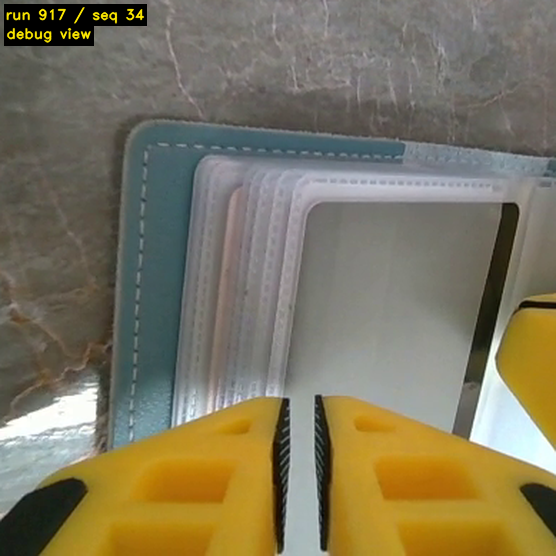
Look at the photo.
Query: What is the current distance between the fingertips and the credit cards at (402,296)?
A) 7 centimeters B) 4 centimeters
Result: B
